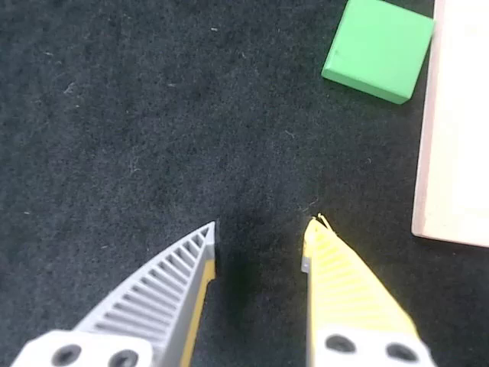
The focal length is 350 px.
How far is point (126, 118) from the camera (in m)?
0.140
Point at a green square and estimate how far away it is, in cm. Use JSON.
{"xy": [378, 50], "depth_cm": 13.5}
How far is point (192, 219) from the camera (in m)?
0.136
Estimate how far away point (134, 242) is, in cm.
13.5
